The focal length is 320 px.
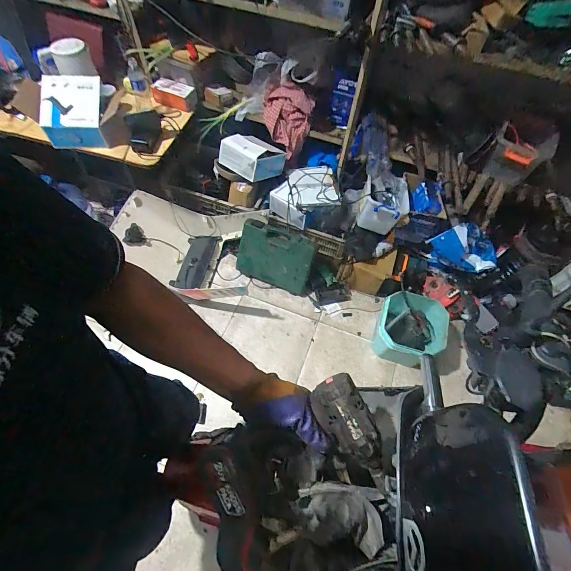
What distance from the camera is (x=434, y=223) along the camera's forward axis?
4.526 feet

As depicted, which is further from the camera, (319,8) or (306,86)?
(306,86)

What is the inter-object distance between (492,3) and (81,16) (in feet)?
5.356

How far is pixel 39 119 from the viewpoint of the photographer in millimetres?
1216

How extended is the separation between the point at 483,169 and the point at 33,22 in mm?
1876

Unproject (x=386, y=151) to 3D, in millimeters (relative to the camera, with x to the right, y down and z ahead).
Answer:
(447, -590, 1409)

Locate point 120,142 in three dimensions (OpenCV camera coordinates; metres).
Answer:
(-0.657, -0.569, 1.270)

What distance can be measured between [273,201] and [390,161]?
550mm

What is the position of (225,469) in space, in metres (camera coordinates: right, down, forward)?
(-0.079, 0.244, 0.423)

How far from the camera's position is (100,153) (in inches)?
51.15

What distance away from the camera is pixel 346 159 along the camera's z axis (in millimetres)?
1416

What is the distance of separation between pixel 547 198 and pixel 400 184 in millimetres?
564

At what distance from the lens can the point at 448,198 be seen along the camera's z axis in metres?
1.417

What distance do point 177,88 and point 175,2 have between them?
289 millimetres

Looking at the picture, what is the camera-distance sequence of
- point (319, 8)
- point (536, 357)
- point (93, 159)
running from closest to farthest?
1. point (536, 357)
2. point (319, 8)
3. point (93, 159)

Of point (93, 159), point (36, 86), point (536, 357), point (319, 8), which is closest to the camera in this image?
point (536, 357)

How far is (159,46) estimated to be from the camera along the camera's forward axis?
53.05 inches

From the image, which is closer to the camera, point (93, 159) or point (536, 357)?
point (536, 357)

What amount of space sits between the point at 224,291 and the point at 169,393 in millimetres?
649

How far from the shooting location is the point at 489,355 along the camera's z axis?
0.390 m

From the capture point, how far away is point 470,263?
150.1 centimetres

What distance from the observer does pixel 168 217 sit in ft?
5.249

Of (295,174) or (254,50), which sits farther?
(295,174)
